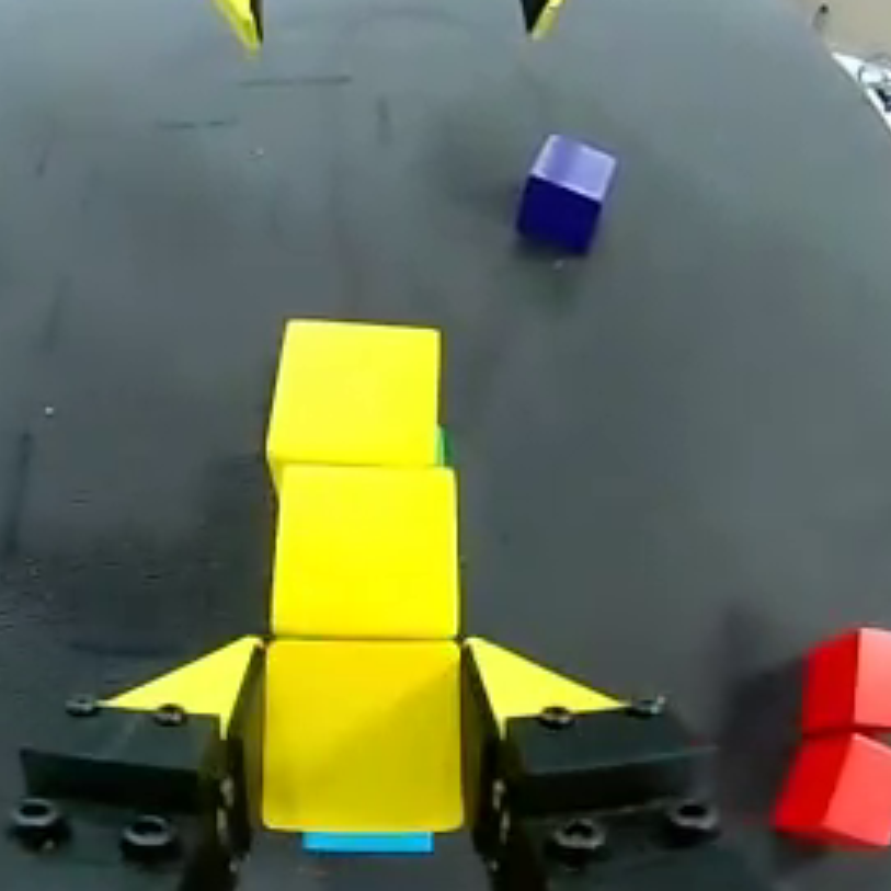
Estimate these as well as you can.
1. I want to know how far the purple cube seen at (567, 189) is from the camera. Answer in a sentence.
I'd estimate 244 millimetres.
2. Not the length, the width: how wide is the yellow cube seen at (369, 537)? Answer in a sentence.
My estimate is 30 millimetres.
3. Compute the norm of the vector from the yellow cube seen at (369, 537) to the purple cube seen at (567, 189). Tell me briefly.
Looks like 180 millimetres.
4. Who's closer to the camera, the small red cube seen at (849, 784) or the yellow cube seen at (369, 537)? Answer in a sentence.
The yellow cube is closer.
